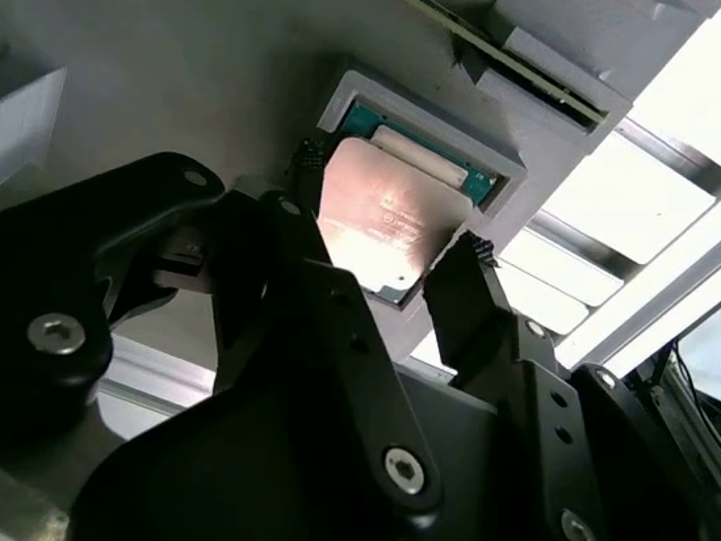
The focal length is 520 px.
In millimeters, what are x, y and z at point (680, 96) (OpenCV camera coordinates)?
(92, -50, 148)

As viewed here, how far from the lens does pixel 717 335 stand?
1.17 metres

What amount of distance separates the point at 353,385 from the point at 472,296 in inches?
2.79

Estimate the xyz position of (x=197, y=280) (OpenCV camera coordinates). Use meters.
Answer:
(-0.033, 0.002, 0.104)

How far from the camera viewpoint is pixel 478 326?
128 mm

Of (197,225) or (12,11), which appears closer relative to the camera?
(197,225)

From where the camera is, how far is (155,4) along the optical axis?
0.13m

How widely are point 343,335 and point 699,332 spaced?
4.339 feet

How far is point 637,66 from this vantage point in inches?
5.39

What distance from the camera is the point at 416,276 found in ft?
0.53

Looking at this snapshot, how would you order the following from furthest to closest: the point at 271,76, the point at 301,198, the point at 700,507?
the point at 271,76 → the point at 301,198 → the point at 700,507

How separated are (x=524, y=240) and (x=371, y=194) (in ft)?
0.21

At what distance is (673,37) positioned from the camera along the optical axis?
133mm

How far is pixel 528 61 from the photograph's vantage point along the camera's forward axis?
11.5 centimetres

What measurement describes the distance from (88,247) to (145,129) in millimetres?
83

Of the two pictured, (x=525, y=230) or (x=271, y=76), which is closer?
(x=271, y=76)

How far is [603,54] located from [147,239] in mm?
122

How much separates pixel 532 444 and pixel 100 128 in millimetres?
141

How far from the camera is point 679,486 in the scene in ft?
0.29

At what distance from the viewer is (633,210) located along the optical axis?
0.17 metres

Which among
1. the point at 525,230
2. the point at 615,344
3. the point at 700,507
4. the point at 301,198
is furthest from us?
the point at 615,344

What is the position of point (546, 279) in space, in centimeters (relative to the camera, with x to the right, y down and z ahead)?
(6.7, 0.3, 19.0)

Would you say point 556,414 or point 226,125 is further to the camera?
point 226,125
